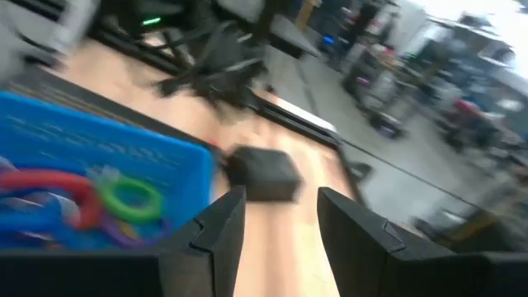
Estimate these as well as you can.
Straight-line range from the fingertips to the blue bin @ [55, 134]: 177 millimetres.
